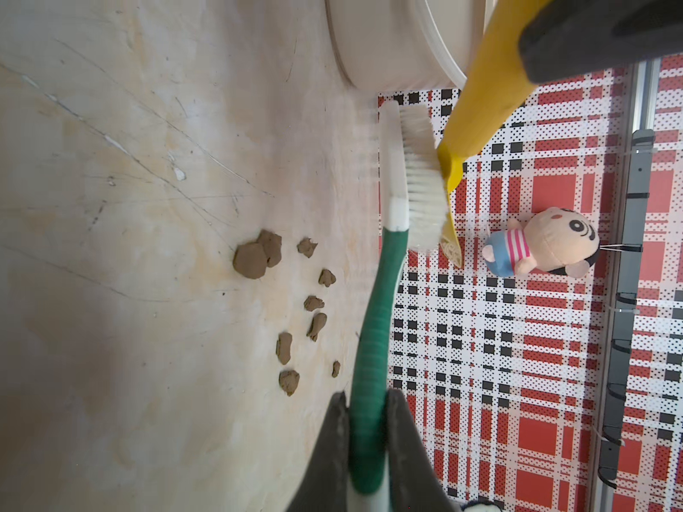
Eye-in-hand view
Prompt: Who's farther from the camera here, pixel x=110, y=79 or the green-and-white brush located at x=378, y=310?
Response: pixel x=110, y=79

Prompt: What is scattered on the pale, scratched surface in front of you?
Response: Several small brown pieces are scattered on the pale surface.

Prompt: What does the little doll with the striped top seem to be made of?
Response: The doll seems to be made of soft plush fabric.

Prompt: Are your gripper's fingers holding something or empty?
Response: Your gripper's fingers are closed around the green handle of a brush.

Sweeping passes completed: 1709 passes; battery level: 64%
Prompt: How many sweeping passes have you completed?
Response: You have completed 1709 sweeping passes.

